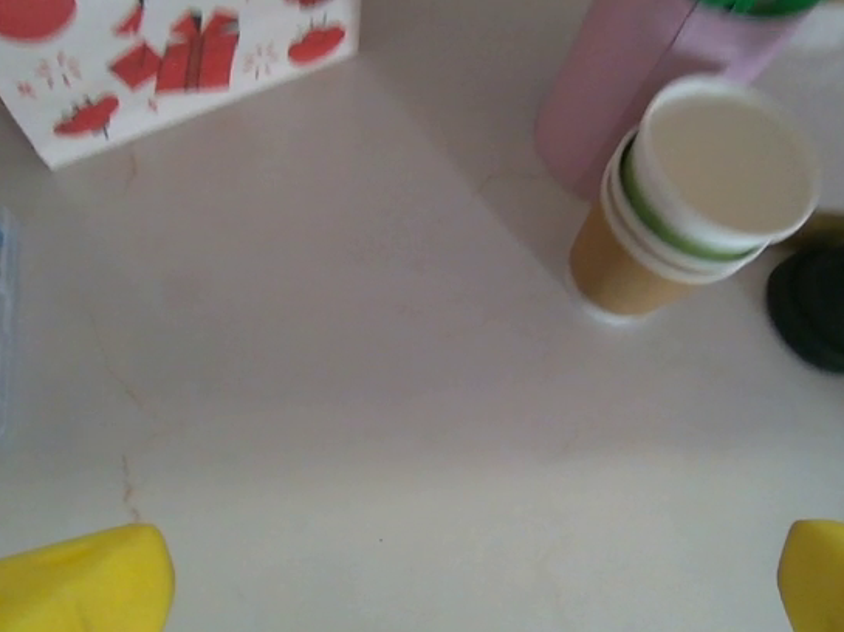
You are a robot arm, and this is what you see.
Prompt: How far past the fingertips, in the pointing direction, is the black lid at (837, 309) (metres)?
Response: ~0.286 m

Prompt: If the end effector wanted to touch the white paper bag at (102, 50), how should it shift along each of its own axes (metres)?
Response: 0.184 m left, 0.066 m up and 0.260 m forward

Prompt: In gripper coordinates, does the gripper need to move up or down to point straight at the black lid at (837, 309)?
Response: Down

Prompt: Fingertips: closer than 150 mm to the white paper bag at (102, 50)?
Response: Nope

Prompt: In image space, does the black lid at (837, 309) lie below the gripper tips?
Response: Nope

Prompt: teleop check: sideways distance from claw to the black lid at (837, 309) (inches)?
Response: 9.3 in right

